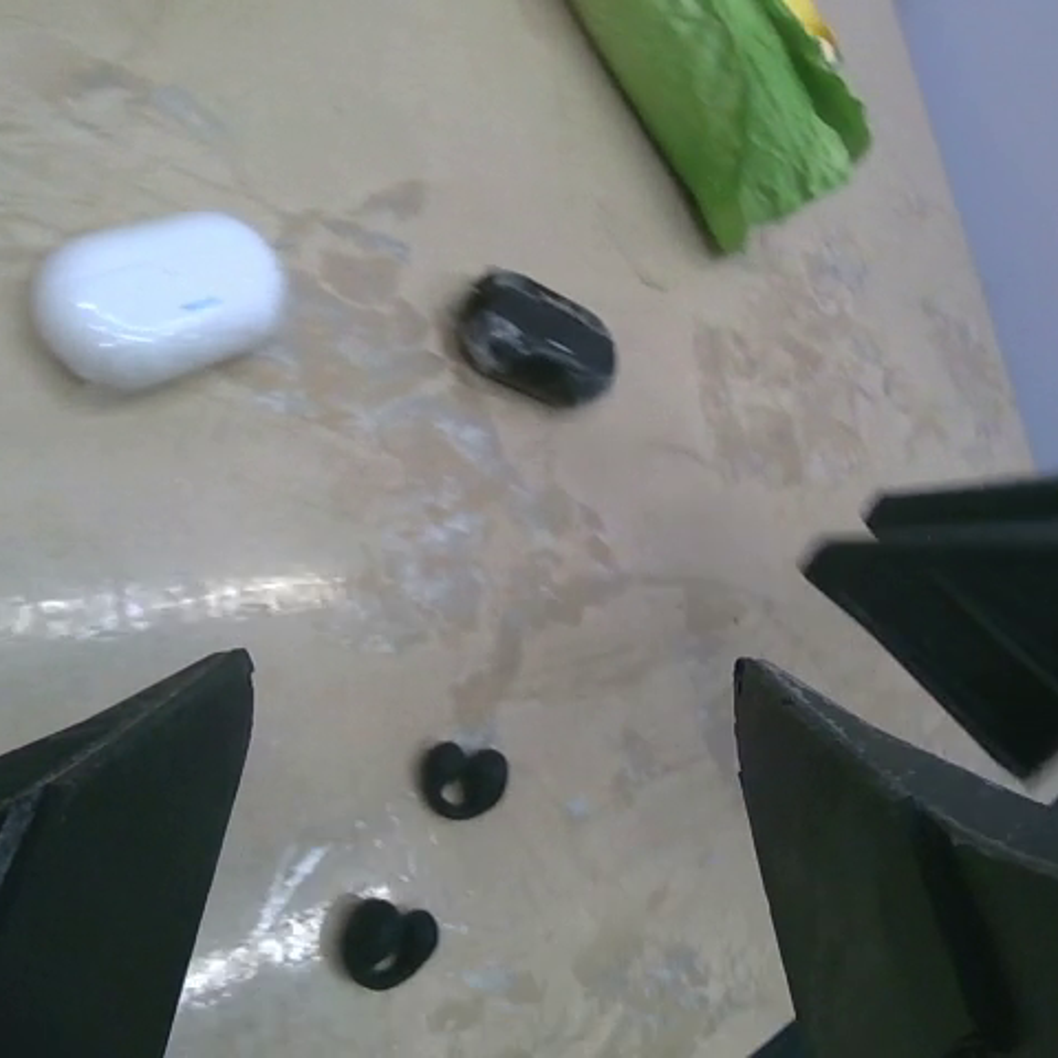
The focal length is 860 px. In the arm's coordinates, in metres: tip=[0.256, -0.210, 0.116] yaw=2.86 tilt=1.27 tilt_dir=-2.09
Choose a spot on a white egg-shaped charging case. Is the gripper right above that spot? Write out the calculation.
White egg-shaped charging case: pixel (148, 303)
Going straight down, the gripper lands at: (253, 737)
Error right in the picture ≈ -0.049 m
Error up in the picture ≈ 0.099 m
Picture right, in the arm's axes = (cos(yaw), sin(yaw)) = (cos(2.86), sin(2.86)) = (-0.961, 0.278)
Picture up, in the arm's axes = (-sin(yaw), cos(yaw)) = (-0.278, -0.961)
Move = error right × picture right + error up × picture up = -0.049 × (-0.961, 0.278) + 0.099 × (-0.278, -0.961) = (0.020, -0.109) m
Target = tip + move = (0.256, -0.210) + (0.020, -0.109) = (0.276, -0.319) m
Distance to move = √(0.020² + (-0.109)²) = 0.111 m
Lined up (within 0.02 m)? 0.111 ≥ 0.02, so no
